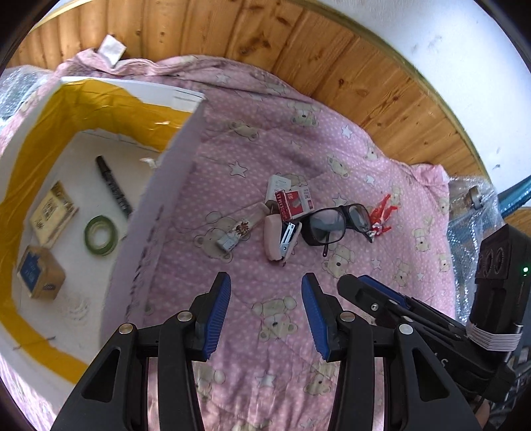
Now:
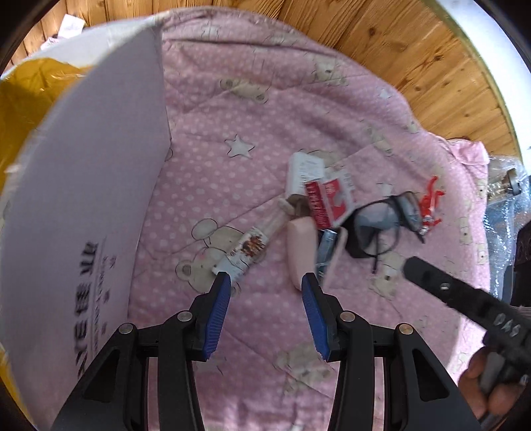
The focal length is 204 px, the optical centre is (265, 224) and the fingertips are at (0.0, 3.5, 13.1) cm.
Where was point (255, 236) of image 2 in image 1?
[244, 222]
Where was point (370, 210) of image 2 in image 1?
[323, 214]
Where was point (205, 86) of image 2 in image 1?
[217, 125]
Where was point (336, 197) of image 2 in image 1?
[295, 202]
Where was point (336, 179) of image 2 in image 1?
[296, 191]
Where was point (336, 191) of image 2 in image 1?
[295, 198]
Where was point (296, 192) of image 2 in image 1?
[270, 199]
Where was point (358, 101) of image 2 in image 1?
[325, 138]
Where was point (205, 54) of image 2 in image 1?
[217, 98]
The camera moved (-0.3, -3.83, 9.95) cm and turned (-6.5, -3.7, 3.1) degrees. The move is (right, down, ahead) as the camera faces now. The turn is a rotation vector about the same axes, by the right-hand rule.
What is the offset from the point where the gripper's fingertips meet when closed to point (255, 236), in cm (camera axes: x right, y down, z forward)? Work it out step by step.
Same point in image 1: (244, 222)
Lens distortion: small
With the camera's turn undone = (244, 222) rotated by (6.5, 3.7, -3.1) degrees = (256, 200)
Shift in y = 200 - 236 = -36 px
Pixels from centre = 200 - 224 = -24 px
Depth = (focal length · move down - pixels from centre · move ahead) / shift = (204 · (-3.83) - (-24) · 9.95) / (-36) = (-781.32 - (-238.8)) / (-36) = -542.52 / (-36) = 15.1 cm
Right of the camera = (x - centre x) · depth / focal length = (255 - 265) · 15.1 / 204 = -0.7 cm
Down from the camera = (y - centre y) · depth / focal length = (236 - 224) · 15.1 / 204 = 0.9 cm
From the fingertips = (right, down, depth) - fingertips = (-0.7, 0.9, 15.1) - (0.0, 3.5, 13.1) = (-0.7, -2.6, 2.0) cm
Between the fingers? no
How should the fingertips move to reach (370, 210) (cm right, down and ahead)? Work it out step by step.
Same point in image 1: (323, 214)
Lens distortion: too large to triangulate
Depth by eye ≈ 18.1 cm
Right of the camera ≈ 10.3 cm
Down from the camera ≈ -1.4 cm
From the fingertips = (right, down, depth) - fingertips = (10.3, -1.4, 18.1) - (0.0, 3.5, 13.1) = (10.3, -4.9, 5.0) cm
Between the fingers? no
